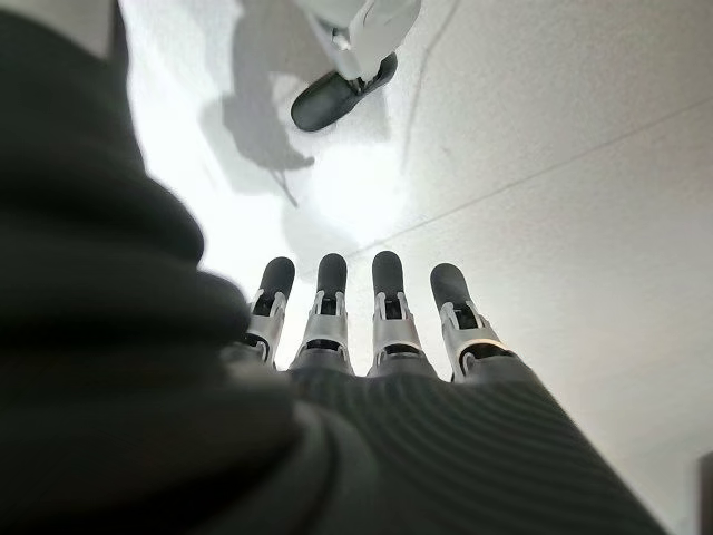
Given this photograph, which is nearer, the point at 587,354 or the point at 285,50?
the point at 285,50

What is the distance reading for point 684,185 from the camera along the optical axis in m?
0.486

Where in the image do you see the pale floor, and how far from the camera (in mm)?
(557, 145), 481 mm

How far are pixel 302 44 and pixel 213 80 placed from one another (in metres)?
0.130

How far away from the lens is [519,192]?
49.9 cm

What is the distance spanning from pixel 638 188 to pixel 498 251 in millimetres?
219

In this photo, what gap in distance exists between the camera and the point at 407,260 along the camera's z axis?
53.1cm

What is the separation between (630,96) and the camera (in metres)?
0.453

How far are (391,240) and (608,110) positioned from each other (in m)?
0.349

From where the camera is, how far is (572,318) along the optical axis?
1.842 feet

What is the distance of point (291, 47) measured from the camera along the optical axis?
17.08 inches

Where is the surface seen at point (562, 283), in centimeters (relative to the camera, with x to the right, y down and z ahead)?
(38.3, 2.5, 54.2)

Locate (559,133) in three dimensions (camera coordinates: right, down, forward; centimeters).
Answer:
(33.3, -19.5, 47.5)

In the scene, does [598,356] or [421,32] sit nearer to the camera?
[421,32]

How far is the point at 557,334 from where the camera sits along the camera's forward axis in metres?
0.572

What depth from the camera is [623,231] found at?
515mm

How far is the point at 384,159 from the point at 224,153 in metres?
0.235
